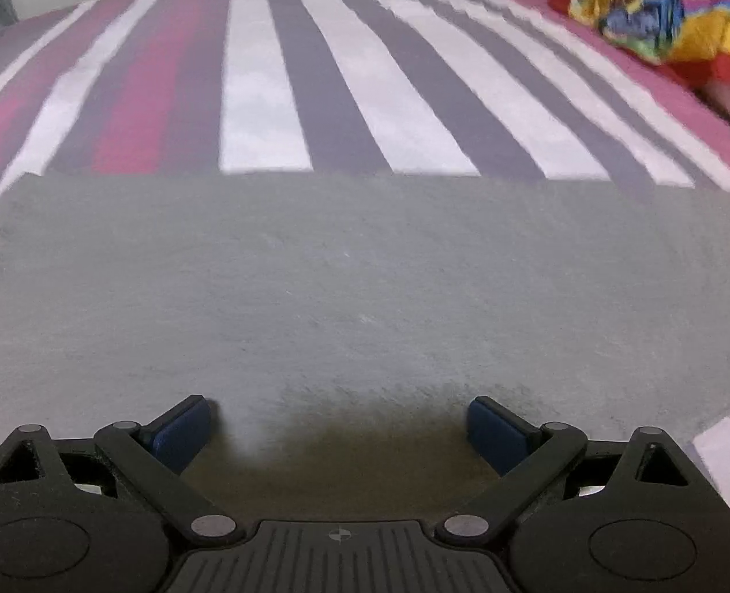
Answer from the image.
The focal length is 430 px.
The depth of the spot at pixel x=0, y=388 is 147 mm.
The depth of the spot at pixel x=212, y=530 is 58 mm.
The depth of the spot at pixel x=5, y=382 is 149 mm.
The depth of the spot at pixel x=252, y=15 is 464 mm.
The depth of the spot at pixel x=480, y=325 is 187 mm.
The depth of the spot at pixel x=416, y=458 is 150 mm.
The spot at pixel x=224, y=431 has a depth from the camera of 151 mm.
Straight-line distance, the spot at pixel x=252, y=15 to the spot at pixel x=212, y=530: 587 mm.
